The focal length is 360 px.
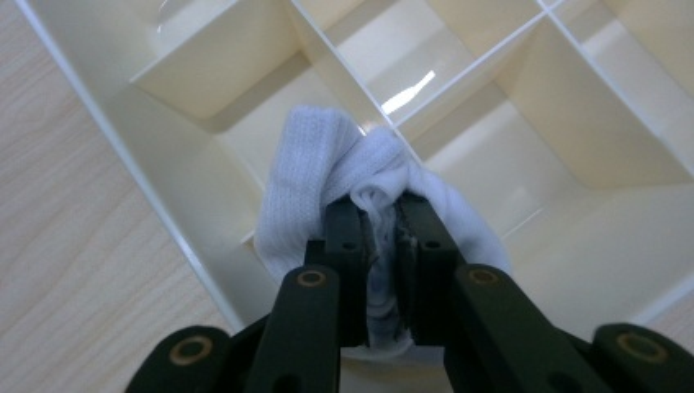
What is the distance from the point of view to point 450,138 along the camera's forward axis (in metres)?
0.155

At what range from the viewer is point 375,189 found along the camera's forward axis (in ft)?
0.303

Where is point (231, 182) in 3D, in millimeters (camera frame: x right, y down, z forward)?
(-48, -6, 147)

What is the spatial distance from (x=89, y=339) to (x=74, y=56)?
0.435 ft

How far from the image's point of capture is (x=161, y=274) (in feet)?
0.532

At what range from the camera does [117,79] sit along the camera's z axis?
0.108 metres

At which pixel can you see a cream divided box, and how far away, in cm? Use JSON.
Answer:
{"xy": [154, 179], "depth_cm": 8.5}

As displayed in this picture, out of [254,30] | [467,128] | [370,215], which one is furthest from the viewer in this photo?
[467,128]

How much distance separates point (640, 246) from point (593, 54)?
3.85 inches

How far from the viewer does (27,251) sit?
16.7 centimetres

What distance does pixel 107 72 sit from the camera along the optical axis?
0.105 metres

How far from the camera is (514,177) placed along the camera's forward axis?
0.152 m

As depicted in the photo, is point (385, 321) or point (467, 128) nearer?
point (385, 321)

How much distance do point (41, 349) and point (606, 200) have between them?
0.820 feet

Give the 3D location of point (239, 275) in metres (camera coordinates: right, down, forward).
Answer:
(-0.028, 0.021, 0.094)

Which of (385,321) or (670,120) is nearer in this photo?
(385,321)

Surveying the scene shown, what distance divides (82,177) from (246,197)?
0.285 feet

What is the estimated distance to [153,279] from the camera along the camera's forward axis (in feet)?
0.532

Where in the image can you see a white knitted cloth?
[311, 164]
